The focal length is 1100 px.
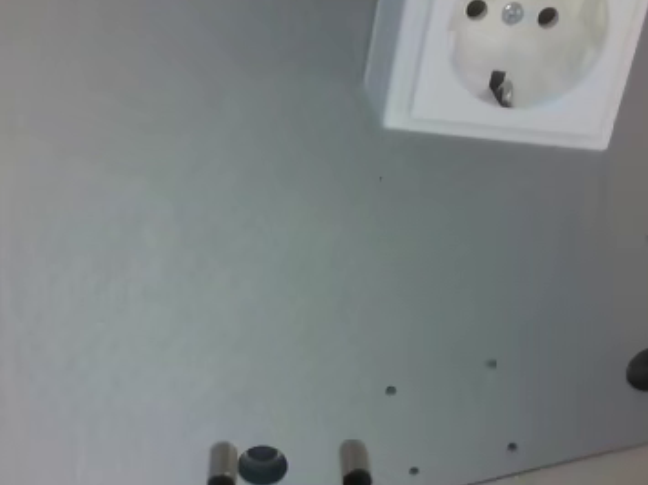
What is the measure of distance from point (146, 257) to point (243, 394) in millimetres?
63

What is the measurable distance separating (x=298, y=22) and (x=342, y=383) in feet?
0.42

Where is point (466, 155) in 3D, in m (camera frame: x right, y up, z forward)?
(0.045, 0.027, 0.352)

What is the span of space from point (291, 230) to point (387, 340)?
54 mm

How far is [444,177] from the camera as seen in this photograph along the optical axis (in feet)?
1.16

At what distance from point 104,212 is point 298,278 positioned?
67mm

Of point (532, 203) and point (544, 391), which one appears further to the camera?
point (544, 391)

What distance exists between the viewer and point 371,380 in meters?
0.39

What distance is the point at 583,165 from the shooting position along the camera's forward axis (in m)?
0.35

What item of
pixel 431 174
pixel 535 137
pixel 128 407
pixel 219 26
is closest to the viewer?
pixel 535 137

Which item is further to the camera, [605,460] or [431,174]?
[605,460]

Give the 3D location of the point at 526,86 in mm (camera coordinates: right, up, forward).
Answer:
(53, 41, 299)

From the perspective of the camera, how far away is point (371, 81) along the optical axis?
326 mm

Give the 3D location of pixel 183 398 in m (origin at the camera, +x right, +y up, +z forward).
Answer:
(-0.050, -0.055, 0.385)

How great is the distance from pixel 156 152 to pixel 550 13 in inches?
4.91

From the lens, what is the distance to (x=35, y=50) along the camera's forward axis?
1.080 ft

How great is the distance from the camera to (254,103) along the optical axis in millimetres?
340

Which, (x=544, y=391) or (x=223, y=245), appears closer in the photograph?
(x=223, y=245)

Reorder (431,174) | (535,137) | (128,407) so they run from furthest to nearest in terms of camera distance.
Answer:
(128,407), (431,174), (535,137)

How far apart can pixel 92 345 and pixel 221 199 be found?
71 millimetres

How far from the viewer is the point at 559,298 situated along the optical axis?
0.38 meters

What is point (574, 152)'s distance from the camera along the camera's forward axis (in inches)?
13.91

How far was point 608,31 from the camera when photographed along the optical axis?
28.4 centimetres
